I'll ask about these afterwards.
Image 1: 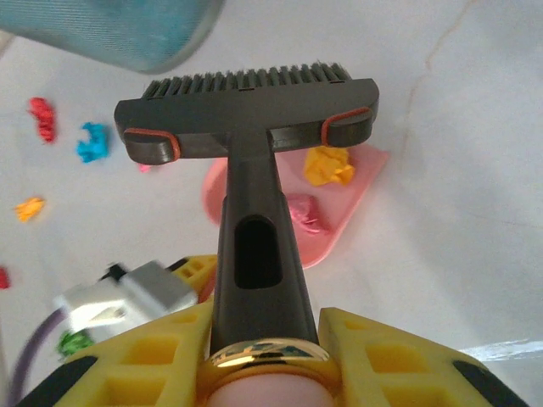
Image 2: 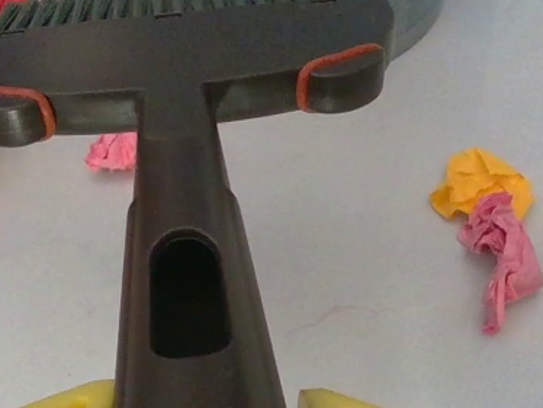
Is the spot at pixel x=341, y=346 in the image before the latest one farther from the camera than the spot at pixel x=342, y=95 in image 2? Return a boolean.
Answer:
False
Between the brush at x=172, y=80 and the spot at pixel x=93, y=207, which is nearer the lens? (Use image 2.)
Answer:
The brush at x=172, y=80.
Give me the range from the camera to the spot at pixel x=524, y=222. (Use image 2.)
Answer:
31.3 cm.
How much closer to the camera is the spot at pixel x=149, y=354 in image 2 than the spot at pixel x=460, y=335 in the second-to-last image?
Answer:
16.8 cm.
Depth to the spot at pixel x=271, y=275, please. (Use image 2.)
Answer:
31.6 cm.
